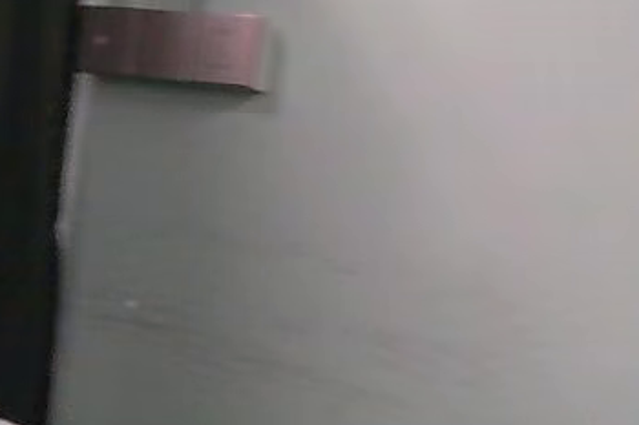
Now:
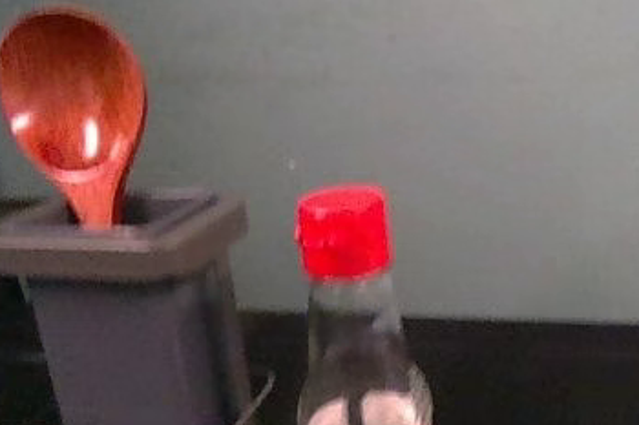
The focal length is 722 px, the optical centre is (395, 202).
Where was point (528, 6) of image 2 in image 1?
[603, 389]
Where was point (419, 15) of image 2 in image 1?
[497, 368]
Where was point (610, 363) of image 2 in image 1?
out of view
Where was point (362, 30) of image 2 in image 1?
[440, 366]
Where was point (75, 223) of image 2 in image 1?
out of view
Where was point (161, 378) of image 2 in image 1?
out of view
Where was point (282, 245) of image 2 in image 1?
out of view
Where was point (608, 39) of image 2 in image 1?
out of view
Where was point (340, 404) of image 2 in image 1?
out of view
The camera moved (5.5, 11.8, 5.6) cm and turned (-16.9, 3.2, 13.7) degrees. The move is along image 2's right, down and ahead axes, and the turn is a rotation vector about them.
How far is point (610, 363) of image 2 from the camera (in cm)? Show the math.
Match in image 1: out of view, so can't triangulate
Depth ≈ 45.3 cm
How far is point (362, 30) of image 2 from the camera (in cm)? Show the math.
Match in image 1: (440, 366)
Lens distortion: small
Without the rotation = (440, 366) rotated by (16.9, -3.2, -13.7) degrees = (411, 142)
Disparity in y = 142 - 30 = 112 px
Pixels from centre = 142 - 202 = -60 px
Depth = (focal length · move down - pixels from centre · move ahead) / disparity = (722 · 11.8 - (-60) · 5.6) / 112 = (8519.6 - (-336)) / 112 = 8855.6 / 112 = 79.1 cm
